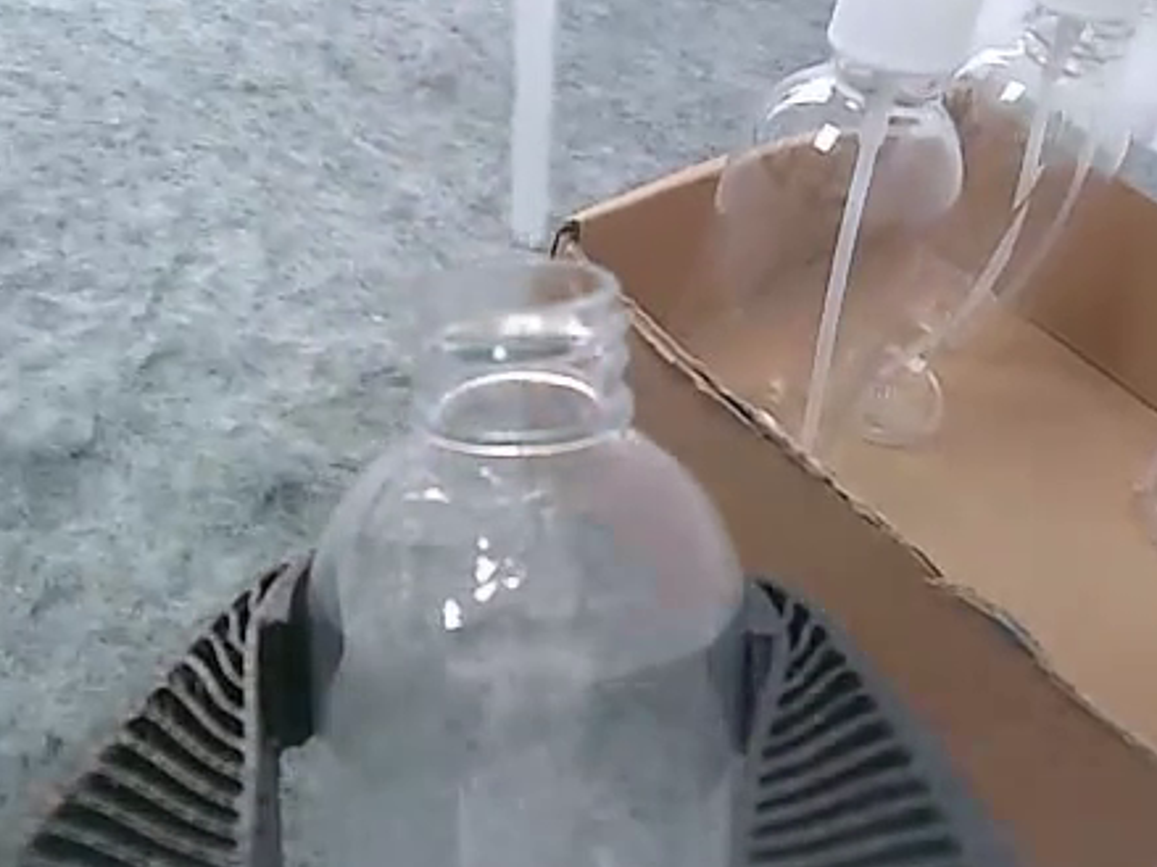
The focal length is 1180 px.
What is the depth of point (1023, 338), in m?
0.336
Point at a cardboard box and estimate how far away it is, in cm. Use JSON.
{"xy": [1008, 520], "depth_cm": 28.3}
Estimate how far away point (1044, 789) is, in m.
0.198
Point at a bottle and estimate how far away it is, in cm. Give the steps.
Location: (525, 578)
Opposite edges: (314, 623), (739, 623)
Apparent size = 739 - 314 = 425 px
Actual size ~ 4.2 cm
Depth = focal length * actual size / apparent size = 1180 * 4.2 / 425 = 11.7 cm
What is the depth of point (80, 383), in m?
0.253
